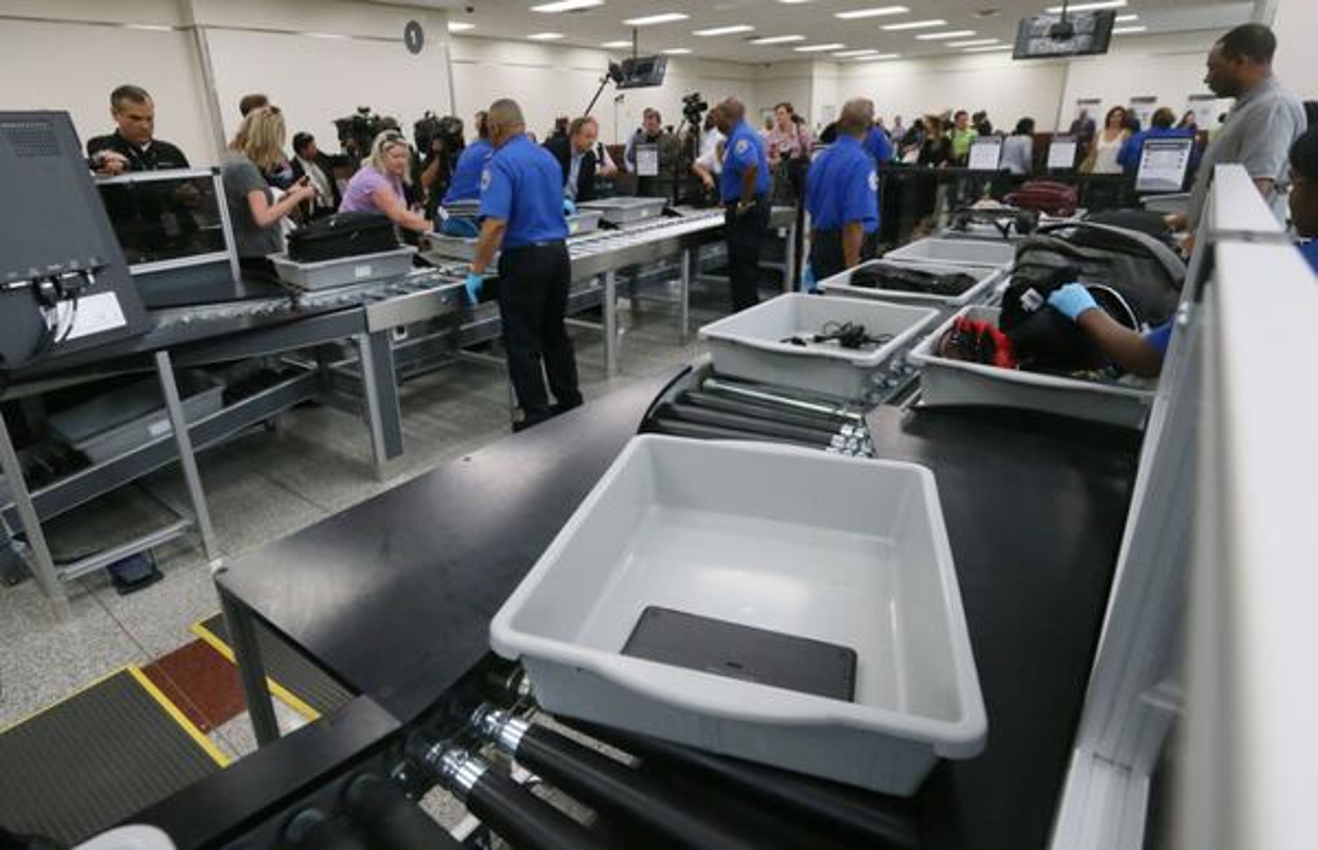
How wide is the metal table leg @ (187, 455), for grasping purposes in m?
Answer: I'd say 0.06 m.
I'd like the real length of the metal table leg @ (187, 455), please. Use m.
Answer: I make the metal table leg @ (187, 455) about 0.77 m.
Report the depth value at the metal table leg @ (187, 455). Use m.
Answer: Roughly 3.14 m from the viewpoint.
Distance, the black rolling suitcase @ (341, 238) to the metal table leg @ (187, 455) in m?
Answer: About 1.09 m apart.
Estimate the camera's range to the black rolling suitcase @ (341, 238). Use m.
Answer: I'd say 3.66 m.
